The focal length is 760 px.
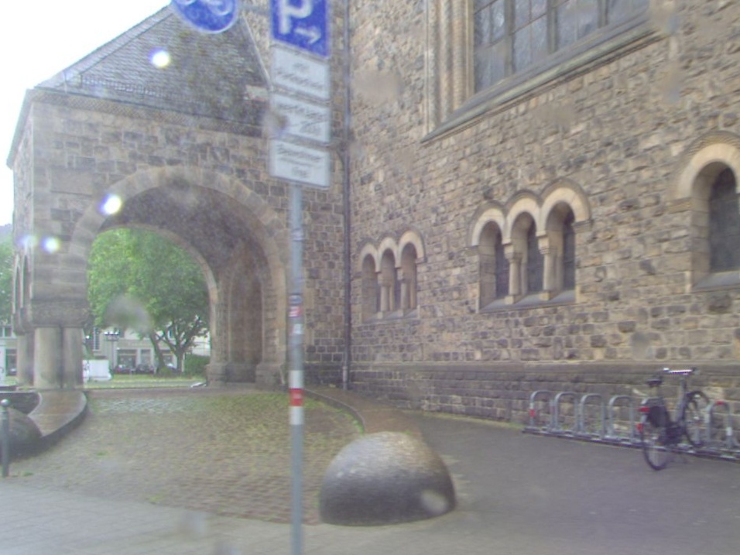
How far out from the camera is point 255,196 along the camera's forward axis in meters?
19.5

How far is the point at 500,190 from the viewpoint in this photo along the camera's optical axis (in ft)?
47.2

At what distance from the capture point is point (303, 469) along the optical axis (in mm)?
9496

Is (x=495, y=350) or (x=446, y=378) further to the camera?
(x=446, y=378)

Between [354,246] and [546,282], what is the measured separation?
25.9 feet

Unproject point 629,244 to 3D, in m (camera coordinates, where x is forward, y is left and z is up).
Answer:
(11.23, -3.95, 0.51)

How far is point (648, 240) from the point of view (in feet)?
35.8

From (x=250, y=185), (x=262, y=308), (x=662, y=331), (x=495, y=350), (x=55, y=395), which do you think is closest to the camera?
(x=662, y=331)

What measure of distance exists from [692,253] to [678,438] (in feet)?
9.31

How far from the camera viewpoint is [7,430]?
1023 cm

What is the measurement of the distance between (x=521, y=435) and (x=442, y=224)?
570cm

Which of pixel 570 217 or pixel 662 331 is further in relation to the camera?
pixel 570 217

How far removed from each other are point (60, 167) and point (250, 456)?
9745 millimetres

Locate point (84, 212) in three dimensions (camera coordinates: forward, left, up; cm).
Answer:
(1781, 605, 129)

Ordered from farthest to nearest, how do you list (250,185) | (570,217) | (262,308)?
(262,308), (250,185), (570,217)

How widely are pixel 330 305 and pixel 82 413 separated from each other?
7278 millimetres

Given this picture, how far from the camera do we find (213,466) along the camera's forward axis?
9.96m

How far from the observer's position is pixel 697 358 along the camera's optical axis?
9.91 m

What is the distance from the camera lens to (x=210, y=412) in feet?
50.3

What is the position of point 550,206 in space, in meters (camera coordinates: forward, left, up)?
(13.03, -3.13, 1.20)

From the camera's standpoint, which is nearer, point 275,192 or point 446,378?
point 446,378

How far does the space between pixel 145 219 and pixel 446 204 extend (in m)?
11.6

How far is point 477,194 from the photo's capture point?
15096 mm
